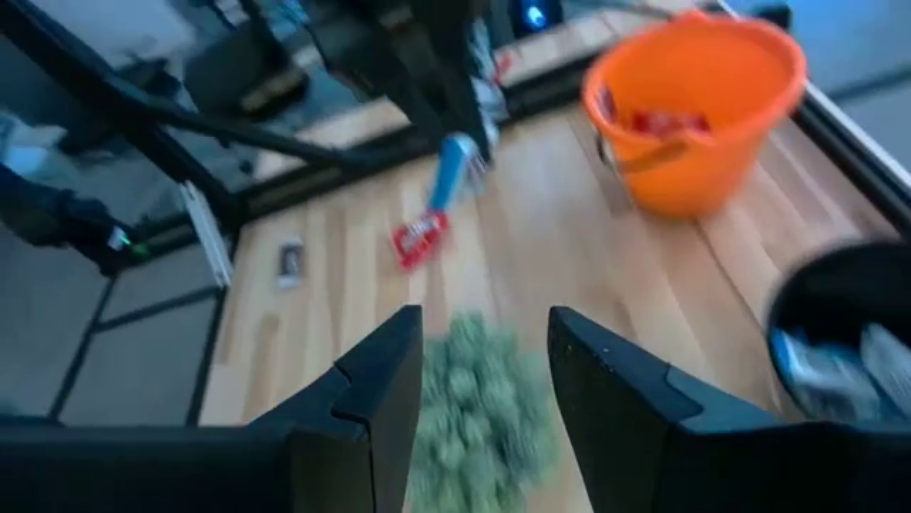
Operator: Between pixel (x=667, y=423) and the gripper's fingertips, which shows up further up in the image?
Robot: the gripper's fingertips
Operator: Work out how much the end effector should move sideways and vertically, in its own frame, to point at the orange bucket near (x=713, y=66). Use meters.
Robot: right by 0.237m, up by 0.069m
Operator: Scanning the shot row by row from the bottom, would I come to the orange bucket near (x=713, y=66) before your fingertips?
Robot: no
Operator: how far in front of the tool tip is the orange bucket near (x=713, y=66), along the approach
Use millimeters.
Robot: roughly 376mm
